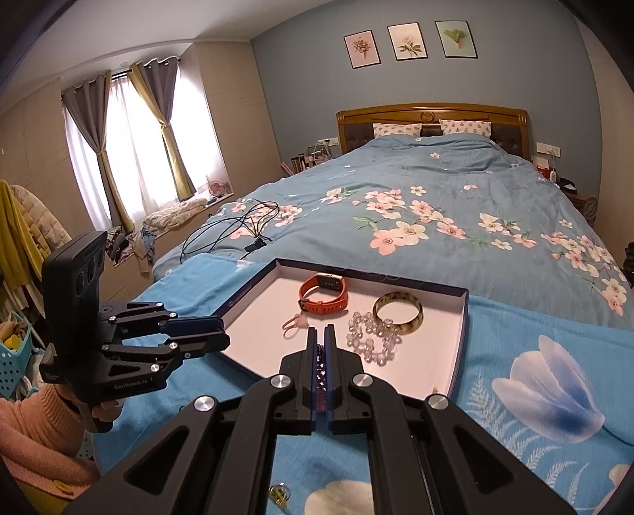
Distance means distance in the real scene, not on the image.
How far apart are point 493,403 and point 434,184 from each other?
919 mm

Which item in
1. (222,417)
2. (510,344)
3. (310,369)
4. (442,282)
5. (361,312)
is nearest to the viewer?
(222,417)

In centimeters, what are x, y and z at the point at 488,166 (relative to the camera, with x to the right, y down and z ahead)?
(107.2, -68.2, 114.5)

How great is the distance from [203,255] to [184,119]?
2440mm

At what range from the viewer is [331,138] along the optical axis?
2.316 meters

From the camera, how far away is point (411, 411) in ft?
0.224

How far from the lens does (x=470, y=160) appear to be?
3.929 feet

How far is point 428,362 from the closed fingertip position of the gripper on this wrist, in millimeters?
155

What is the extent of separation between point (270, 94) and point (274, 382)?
126.22 inches

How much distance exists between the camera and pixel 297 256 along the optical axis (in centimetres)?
58.5

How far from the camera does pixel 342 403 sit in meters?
0.072

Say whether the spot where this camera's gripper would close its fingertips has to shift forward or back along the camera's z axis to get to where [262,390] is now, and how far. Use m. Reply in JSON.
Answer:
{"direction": "back", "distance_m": 0.056}

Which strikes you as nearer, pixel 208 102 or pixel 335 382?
pixel 335 382

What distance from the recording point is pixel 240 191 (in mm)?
2493

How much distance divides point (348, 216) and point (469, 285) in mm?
370

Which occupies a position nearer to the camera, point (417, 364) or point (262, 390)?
point (262, 390)

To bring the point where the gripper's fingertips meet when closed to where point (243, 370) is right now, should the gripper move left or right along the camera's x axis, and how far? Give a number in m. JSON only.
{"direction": "left", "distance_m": 0.082}

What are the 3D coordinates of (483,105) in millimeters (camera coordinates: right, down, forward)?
(1328, -1357, 1259)

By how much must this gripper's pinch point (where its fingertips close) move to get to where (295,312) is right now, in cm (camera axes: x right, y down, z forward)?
(-3.2, 1.6, 19.9)

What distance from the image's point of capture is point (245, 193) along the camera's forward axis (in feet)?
8.390

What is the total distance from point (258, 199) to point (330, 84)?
174.2 centimetres

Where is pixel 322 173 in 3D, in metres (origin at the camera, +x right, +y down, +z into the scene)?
(0.025, -0.602, 1.365)

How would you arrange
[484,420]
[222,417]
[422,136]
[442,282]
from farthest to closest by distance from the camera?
[422,136]
[442,282]
[484,420]
[222,417]

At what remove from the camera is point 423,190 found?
81.6 centimetres

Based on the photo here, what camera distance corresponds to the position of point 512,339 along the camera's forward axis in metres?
0.203

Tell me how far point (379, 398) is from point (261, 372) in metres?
0.217

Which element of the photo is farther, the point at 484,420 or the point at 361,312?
the point at 361,312
